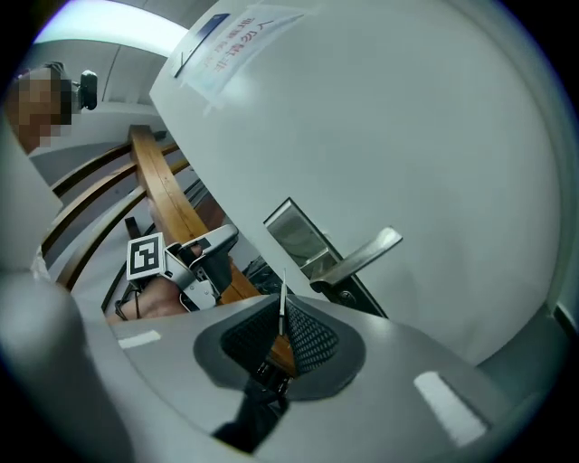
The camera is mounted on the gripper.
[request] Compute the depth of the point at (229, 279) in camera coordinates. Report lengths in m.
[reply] Looks like 0.233 metres.
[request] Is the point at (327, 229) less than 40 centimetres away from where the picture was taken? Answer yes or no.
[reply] Yes.
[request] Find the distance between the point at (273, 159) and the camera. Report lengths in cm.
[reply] The camera is 21.2 centimetres from the point at (273, 159).
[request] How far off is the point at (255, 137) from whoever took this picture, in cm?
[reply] Maybe 21.1 centimetres.
